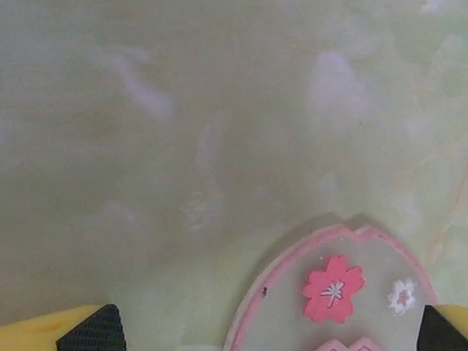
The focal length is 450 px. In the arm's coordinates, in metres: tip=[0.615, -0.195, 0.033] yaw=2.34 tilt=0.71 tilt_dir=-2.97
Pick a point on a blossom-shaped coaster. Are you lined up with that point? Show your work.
Blossom-shaped coaster: at (328, 288)
Going straight down, the gripper lands at: (243, 285)
Gap right in the image: about 0.025 m
Gap up in the image: about -0.003 m
Image right, in the arm's axes = (cos(yaw), sin(yaw)) = (cos(2.34), sin(2.34)) = (-0.696, 0.718)
Image up, in the arm's axes = (-sin(yaw), cos(yaw)) = (-0.718, -0.696)
Move = gap right * image right + gap up * image up = 0.025 * (-0.696, 0.718) + (-0.003) * (-0.718, -0.696) = (-0.015, 0.020) m
Target = tip + move = (0.615, -0.195) + (-0.015, 0.020) = (0.600, -0.175) m
Length of the move = sqrt((-0.015)^2 + 0.020^2) = 0.025 m
Lined up (within 0.02 m)? 0.025 >= 0.02, so no
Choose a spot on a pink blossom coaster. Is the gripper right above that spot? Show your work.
Pink blossom coaster: at (321, 337)
Going straight down, the gripper lands at: (243, 285)
Gap right in the image: about 0.022 m
Gap up in the image: about -0.016 m
Image right, in the arm's axes = (cos(yaw), sin(yaw)) = (cos(2.34), sin(2.34)) = (-0.696, 0.718)
Image up, in the arm's axes = (-sin(yaw), cos(yaw)) = (-0.718, -0.696)
Move = gap right * image right + gap up * image up = 0.022 * (-0.696, 0.718) + (-0.016) * (-0.718, -0.696) = (-0.004, 0.027) m
Target = tip + move = (0.615, -0.195) + (-0.004, 0.027) = (0.611, -0.168) m
Length of the move = sqrt((-0.004)^2 + 0.027^2) = 0.027 m
Lined up (within 0.02 m)? 0.027 >= 0.02, so no
